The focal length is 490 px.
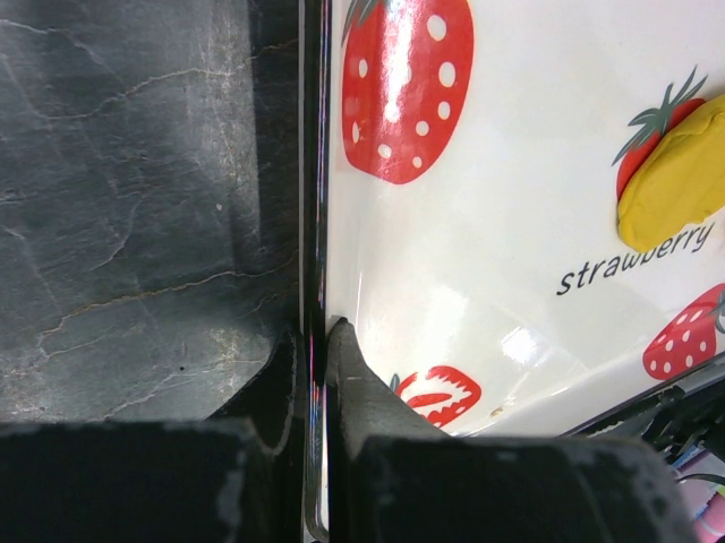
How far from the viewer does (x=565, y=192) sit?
178 millimetres

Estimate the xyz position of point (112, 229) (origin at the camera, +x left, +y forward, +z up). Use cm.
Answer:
(5.6, 10.5, 0.9)

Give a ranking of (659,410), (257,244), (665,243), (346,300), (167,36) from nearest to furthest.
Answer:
(167,36)
(257,244)
(346,300)
(665,243)
(659,410)

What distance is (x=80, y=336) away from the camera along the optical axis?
11.4 cm

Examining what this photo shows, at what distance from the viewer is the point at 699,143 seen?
18.9cm

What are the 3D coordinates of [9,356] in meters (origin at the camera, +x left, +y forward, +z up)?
(0.082, 0.108, -0.020)

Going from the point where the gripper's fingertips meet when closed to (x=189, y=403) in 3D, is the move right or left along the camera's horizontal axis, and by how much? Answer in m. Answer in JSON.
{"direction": "left", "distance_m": 0.039}

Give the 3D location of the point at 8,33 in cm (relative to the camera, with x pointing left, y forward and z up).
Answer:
(6.0, 7.8, 4.1)

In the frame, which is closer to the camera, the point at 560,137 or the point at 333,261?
the point at 333,261

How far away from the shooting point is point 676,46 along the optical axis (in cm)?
16.7

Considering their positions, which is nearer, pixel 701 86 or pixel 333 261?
pixel 333 261

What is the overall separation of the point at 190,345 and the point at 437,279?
0.083m

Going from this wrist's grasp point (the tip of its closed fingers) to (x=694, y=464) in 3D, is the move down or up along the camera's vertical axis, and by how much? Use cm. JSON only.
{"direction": "down", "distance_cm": 16.3}

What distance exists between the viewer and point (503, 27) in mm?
128

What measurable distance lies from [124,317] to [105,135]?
46 millimetres

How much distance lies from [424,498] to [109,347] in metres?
0.112

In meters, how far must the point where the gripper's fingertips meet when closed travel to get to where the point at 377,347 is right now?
0.029

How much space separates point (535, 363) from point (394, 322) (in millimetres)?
102

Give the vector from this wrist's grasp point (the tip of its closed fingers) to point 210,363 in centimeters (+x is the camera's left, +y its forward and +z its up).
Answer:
(3.1, -0.8, -0.8)

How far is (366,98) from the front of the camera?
118 millimetres

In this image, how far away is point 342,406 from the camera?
0.279 feet

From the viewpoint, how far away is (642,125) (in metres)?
0.180

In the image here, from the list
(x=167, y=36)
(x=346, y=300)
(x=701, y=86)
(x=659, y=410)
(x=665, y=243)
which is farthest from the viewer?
(x=659, y=410)

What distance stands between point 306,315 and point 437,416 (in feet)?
0.343

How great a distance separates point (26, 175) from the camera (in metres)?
0.091

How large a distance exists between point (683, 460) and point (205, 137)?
532 mm

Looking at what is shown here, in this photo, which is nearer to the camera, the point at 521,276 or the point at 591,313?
the point at 521,276
